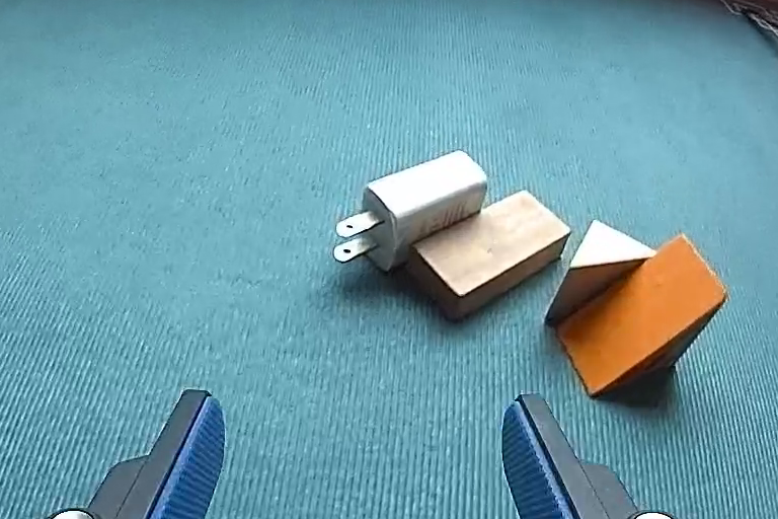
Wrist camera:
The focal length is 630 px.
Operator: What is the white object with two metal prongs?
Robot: It is a plug-in power adapter.
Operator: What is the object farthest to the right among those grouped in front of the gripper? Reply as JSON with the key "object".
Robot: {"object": "orange block"}
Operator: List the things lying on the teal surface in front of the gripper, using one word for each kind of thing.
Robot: charger, blocks
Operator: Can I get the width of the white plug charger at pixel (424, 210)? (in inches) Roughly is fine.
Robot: 1 inch
